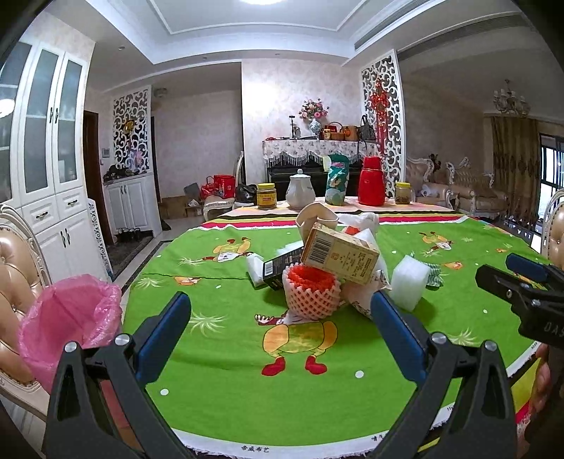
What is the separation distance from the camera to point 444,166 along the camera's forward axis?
123.61 inches

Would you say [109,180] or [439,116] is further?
[439,116]

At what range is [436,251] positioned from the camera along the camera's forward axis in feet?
1.541

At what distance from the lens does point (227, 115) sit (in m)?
3.505

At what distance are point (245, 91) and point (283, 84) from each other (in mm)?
545

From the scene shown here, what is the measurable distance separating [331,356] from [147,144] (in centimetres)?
363.6

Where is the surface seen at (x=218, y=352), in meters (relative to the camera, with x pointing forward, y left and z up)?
(0.237, 0.079, -0.151)

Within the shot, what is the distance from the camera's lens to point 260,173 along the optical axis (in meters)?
2.840

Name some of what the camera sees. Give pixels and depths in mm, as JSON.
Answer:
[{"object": "green tablecloth", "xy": [219, 381], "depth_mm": 194}]

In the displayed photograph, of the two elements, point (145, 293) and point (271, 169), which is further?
point (271, 169)

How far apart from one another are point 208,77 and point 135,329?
3667 mm

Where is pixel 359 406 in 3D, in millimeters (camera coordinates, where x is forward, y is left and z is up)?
(155, -78, -175)

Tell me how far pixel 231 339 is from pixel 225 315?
0.176ft

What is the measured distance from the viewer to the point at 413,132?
2921 mm

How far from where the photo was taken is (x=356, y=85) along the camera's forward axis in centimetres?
261.9

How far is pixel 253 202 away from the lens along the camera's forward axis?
2.620m

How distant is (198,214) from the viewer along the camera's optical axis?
12.804 feet

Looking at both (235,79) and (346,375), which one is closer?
(346,375)
